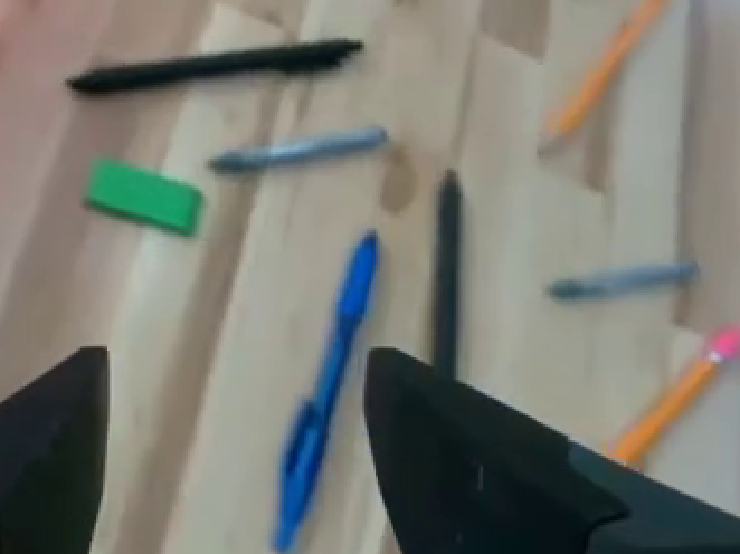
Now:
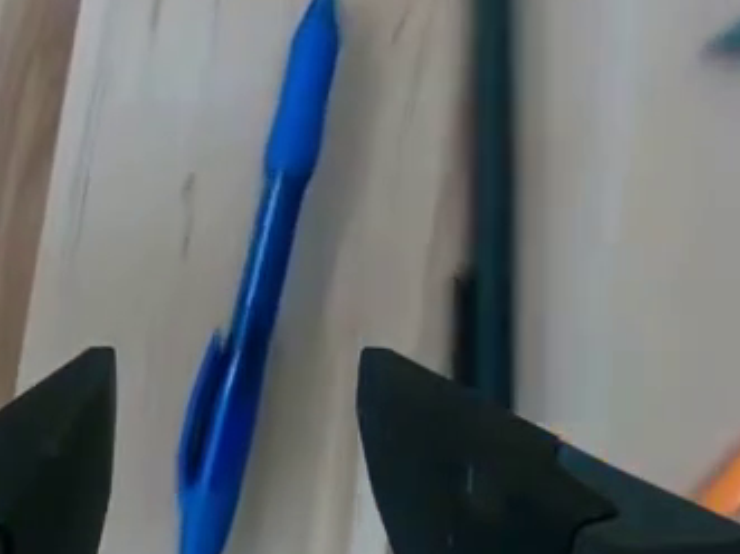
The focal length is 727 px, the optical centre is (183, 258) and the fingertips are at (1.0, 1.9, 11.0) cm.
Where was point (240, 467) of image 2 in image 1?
[316, 469]
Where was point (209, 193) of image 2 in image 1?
[306, 324]
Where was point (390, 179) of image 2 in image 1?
[396, 331]
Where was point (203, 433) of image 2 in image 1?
[297, 448]
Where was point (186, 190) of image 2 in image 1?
[294, 321]
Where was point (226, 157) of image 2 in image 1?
[316, 307]
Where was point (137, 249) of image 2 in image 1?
[267, 348]
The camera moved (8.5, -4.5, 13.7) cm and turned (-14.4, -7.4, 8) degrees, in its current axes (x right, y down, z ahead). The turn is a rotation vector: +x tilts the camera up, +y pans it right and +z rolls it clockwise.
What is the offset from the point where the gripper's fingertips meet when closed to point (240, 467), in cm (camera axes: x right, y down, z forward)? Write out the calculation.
Same point in image 1: (316, 469)
Lens distortion: small
Without the rotation = (316, 469) rotated by (14.4, 7.4, -8) degrees = (425, 258)
Shift in y = 258 - 467 = -209 px
Pixels from centre = 258 - 258 = 0 px
Depth = (focal length * move down - pixels from centre * move ahead) / shift = (727 * (-4.5) - 0 * 13.7) / (-209) = (-3271.5 - 0) / (-209) = -3271.5 / (-209) = 15.7 cm
Right of the camera = (x - centre x) * depth / focal length = (240 - 183) * 15.7 / 727 = 1.2 cm
Down from the camera = (y - centre y) * depth / focal length = (467 - 258) * 15.7 / 727 = 4.5 cm
From the fingertips = (right, down, depth) - fingertips = (1.2, 4.5, 15.7) - (1.0, 1.9, 11.0) = (0.2, 2.6, 4.7) cm
Would the fingertips close on that exact spot? no
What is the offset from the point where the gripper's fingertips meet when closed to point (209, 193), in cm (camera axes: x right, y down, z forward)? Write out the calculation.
Same point in image 1: (306, 324)
Lens distortion: small
Without the rotation = (306, 324) rotated by (14.4, 7.4, -8) degrees = (403, 114)
Shift in x = 403 - 209 = 194 px
Pixels from centre = 403 - 183 = 220 px
Depth = (focal length * move right - pixels from centre * move ahead) / shift = (727 * 8.5 - 220 * 13.7) / 194 = (6179.5 - 3014) / 194 = 3165.5 / 194 = 16.3 cm
Right of the camera = (x - centre x) * depth / focal length = (209 - 183) * 16.3 / 727 = 0.6 cm
Down from the camera = (y - centre y) * depth / focal length = (193 - 258) * 16.3 / 727 = -1.5 cm
From the fingertips = (right, down, depth) - fingertips = (0.6, -1.5, 16.3) - (1.0, 1.9, 11.0) = (-0.4, -3.4, 5.3) cm
Would the fingertips close on that exact spot? no
